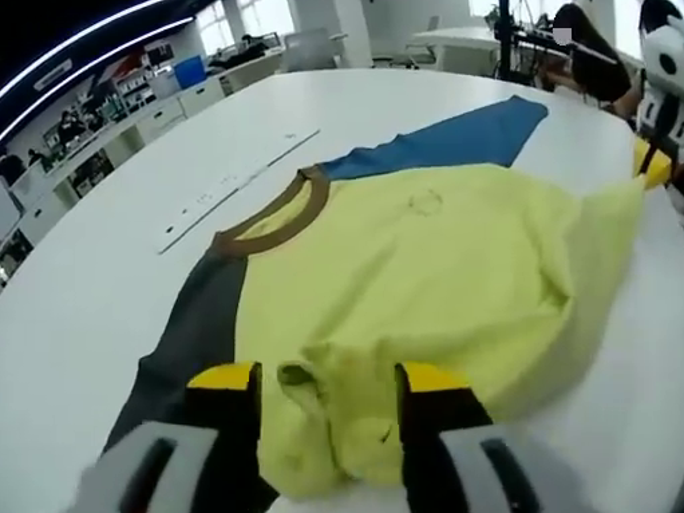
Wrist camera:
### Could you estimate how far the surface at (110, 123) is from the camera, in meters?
It's roughly 3.452 m from the lens.

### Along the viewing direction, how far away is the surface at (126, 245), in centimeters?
I'd say 30.3 cm.

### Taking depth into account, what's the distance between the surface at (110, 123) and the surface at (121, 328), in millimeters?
5755 mm or so.

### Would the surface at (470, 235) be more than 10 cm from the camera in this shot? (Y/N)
Y

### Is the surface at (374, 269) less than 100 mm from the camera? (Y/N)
N

